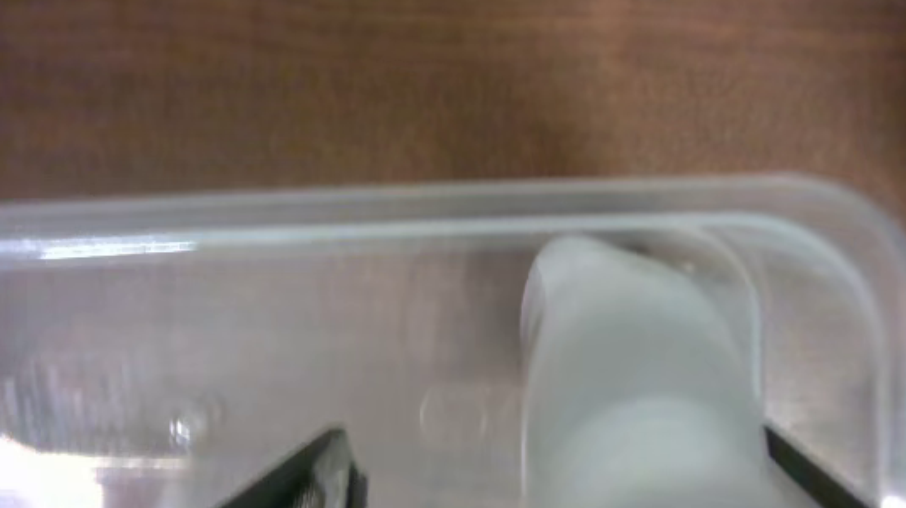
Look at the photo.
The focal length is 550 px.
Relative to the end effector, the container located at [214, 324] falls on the left.
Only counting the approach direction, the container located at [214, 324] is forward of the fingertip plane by 0.07 m.
